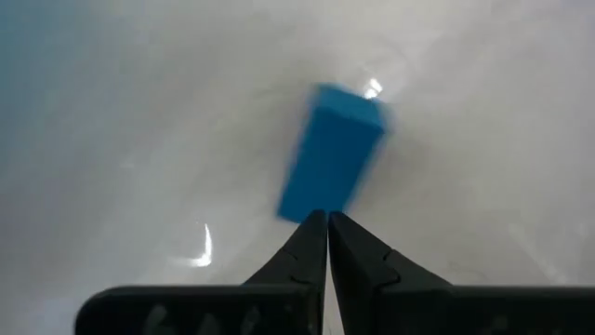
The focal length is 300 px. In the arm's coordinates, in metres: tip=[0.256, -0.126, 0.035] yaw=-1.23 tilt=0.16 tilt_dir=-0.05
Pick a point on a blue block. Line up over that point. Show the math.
Blue block: pixel (344, 131)
Where the gripper would land: (319, 200)
Gap right in the image ≈ 0.009 m
Gap up in the image ≈ 0.032 m
Image right, in the arm's axes = (cos(yaw), sin(yaw)) = (cos(-1.23), sin(-1.23)) = (0.334, -0.942)
Image up, in the arm's axes = (-sin(yaw), cos(yaw)) = (0.942, 0.334)
Move = gap right × image right + gap up × image up = 0.009 × (0.334, -0.942) + 0.032 × (0.942, 0.334) = (0.033, 0.002) m
Target = tip + move = (0.256, -0.126) + (0.033, 0.002) = (0.289, -0.124) m
Distance to move = √(0.033² + 0.002²) = 0.033 m
Lined up already (within 0.02 m)? 0.033 ≥ 0.02, so no
